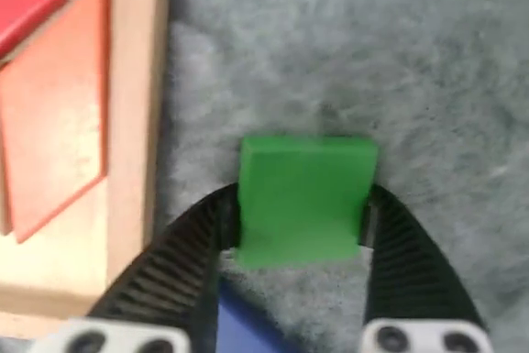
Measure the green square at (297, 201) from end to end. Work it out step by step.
Physical span ≈ 3.3 cm
Edge pixels: (239, 201), (364, 203)
Span in the image = √((364 - 239)² + (203 - 201)²) = 125 px
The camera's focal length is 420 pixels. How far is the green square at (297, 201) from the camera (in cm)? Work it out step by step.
Depth = focal length × physical span / span in the image = 420 × 3.3 / 125 = 11.1 cm
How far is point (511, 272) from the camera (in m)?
0.126
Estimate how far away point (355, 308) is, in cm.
13.3
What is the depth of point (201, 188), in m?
0.119
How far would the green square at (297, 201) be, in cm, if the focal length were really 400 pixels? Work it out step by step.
Depth = focal length × physical span / span in the image = 400 × 3.3 / 125 = 10.6 cm
